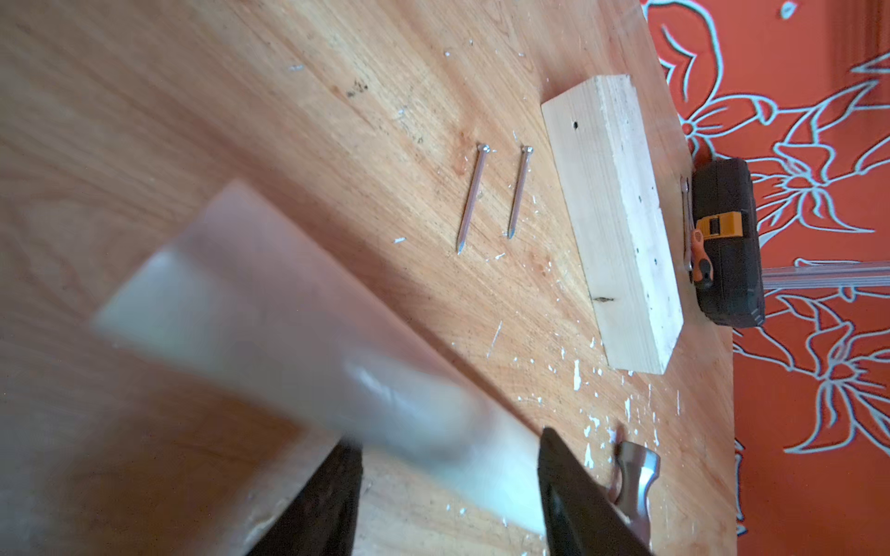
Centering the tool tip on the pale wooden block at 594,120 calls for a sideways translation of 9.4 centimeters to the right.
The lateral move that lines the hand up with the thin metal nail at 526,149 is 4.9 centimeters to the right.
Only counting the approach direction, the thin metal nail at 526,149 is forward of the fingertip plane by 14.6 centimeters.
On the wrist cam picture, the thin metal nail at 526,149 is away from where the fingers aim, vertically, by 6.2 centimeters up.
In the tool frame, the up-or-down offset from the tool line to the pale wooden block at 594,120 is 7.7 centimeters up.
